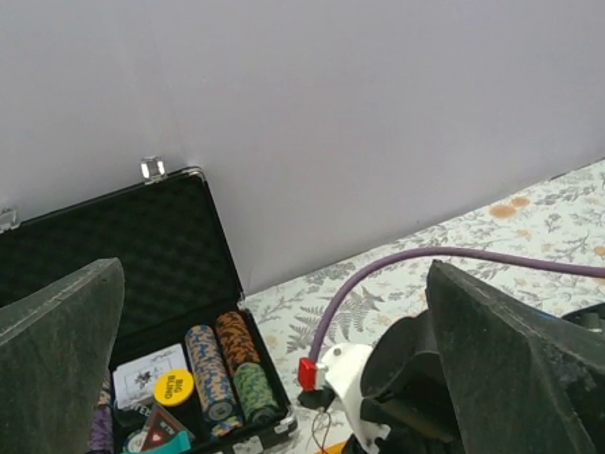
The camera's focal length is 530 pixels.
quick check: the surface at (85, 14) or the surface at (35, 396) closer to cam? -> surface at (35, 396)
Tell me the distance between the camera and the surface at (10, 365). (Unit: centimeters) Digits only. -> 8.6
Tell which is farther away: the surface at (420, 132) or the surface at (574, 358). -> surface at (420, 132)
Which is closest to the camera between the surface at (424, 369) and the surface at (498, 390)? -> surface at (498, 390)
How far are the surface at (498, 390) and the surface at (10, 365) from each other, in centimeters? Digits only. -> 8.8
